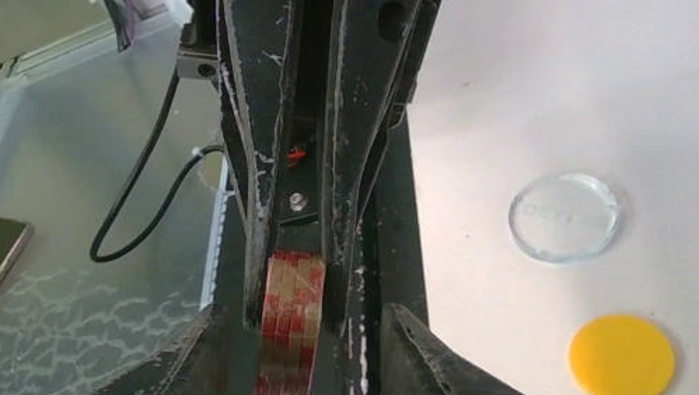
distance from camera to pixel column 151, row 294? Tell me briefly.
The depth of pixel column 151, row 294 is 18.6 inches.
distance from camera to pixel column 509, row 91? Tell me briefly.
The depth of pixel column 509, row 91 is 18.6 inches.
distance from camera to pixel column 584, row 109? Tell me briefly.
The depth of pixel column 584, row 109 is 17.1 inches.
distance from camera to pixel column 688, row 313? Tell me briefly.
The depth of pixel column 688, row 313 is 12.8 inches.
